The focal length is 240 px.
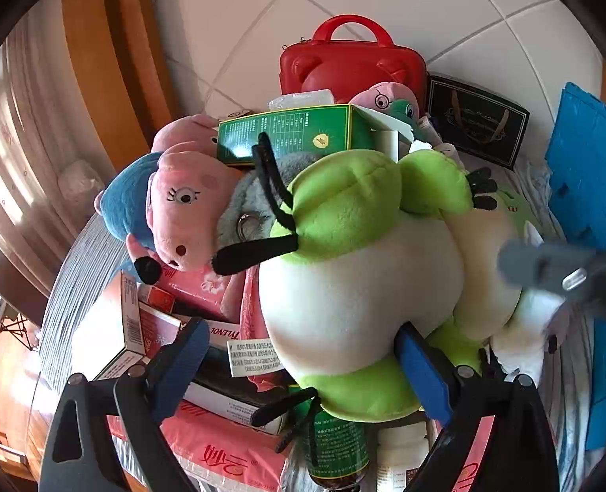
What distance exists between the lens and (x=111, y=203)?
0.613 feet

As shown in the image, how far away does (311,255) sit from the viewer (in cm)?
9.0

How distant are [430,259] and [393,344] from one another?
0.040 m

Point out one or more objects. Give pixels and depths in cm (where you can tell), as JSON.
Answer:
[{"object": "red case", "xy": [354, 74], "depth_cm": 33.4}, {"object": "blue crate", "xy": [583, 161]}, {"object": "pink pig plush", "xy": [184, 220], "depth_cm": 15.0}, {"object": "green carton", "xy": [287, 135], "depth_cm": 17.4}, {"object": "black gift bag", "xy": [477, 121], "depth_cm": 38.8}]

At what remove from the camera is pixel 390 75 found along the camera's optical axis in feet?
1.042

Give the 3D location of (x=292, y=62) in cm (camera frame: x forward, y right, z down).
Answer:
(36.0, -1.8, -34.7)

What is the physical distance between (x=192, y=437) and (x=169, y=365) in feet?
0.267

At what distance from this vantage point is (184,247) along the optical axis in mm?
151

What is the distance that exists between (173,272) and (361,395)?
0.166 m

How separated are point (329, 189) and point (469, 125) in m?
0.550

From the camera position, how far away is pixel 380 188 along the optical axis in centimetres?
8.5

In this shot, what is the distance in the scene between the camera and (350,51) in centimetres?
32.3

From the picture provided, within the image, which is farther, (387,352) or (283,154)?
(283,154)

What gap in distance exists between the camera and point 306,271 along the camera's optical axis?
91mm

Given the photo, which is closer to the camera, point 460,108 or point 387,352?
point 387,352

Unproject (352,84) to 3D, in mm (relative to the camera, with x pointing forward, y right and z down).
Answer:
(344, 87, -279)

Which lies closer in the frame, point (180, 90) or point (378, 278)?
point (378, 278)

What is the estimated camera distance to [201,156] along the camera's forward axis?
0.555ft
